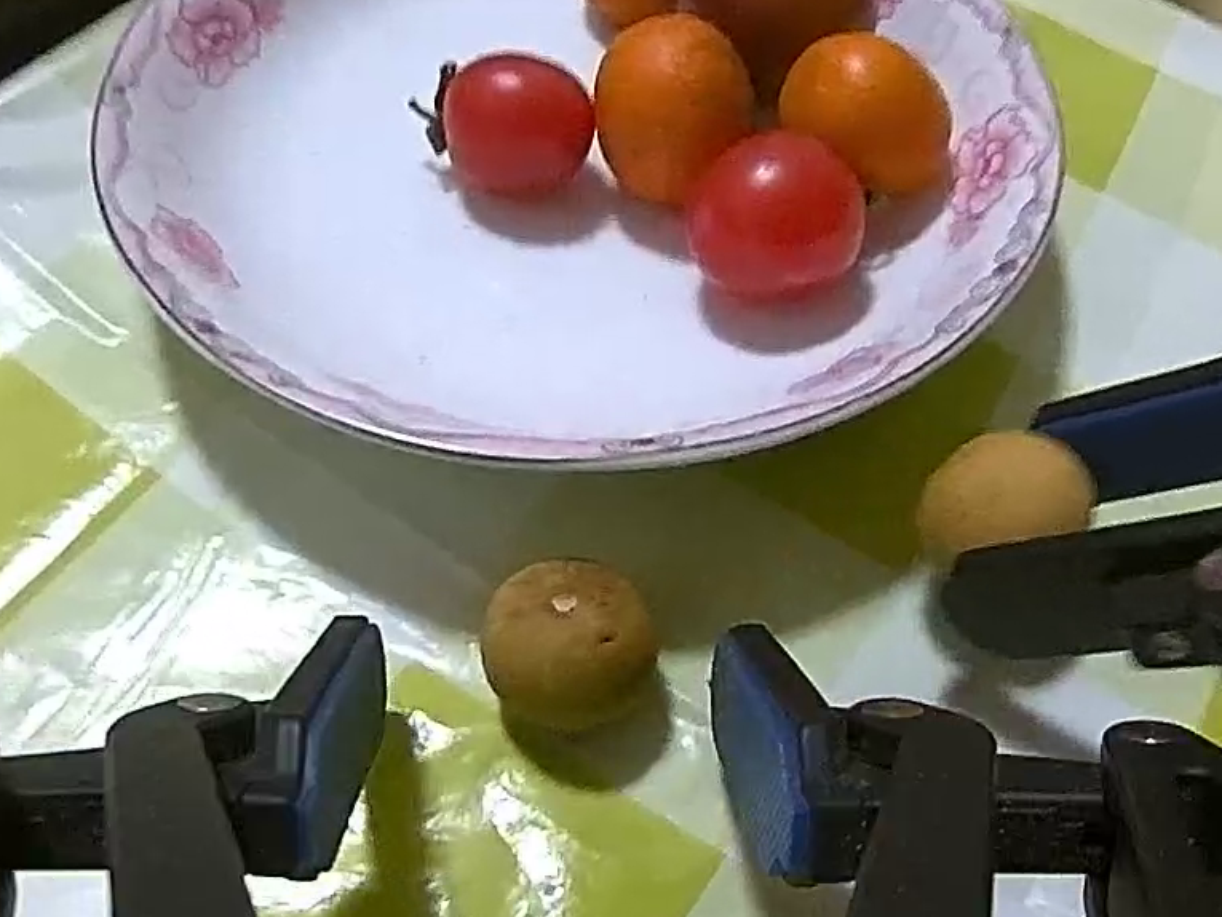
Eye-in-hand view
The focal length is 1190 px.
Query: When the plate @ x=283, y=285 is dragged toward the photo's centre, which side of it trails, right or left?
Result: left
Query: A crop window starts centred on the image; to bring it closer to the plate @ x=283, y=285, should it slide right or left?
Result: left
